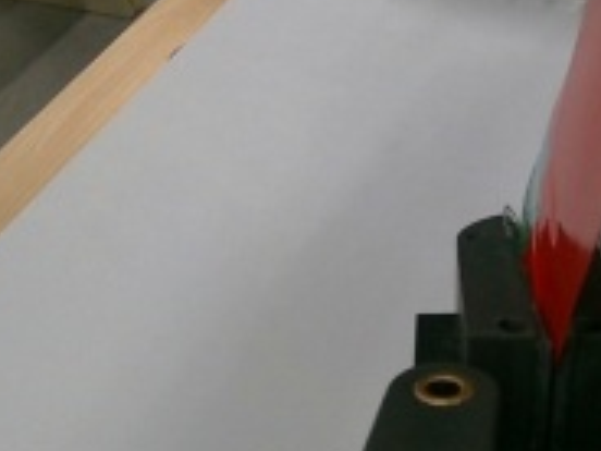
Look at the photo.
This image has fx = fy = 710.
Q: Estimate depth: the spot at column 40, row 220. Use inches. Digits only.
A: 17.4
Q: closer to camera: the spot at column 47, row 236 or the spot at column 217, row 53?
A: spot at column 47, row 236
Q: How far is the spot at column 527, row 109 from me, looking through this camera? Use inches. Digits only.
A: 15.0
Q: am i right that the spot at column 514, row 151 is further from camera than the spot at column 331, row 27
A: No.
Q: Give me the depth of the spot at column 96, row 348. Use inches. Digits only.
A: 14.6
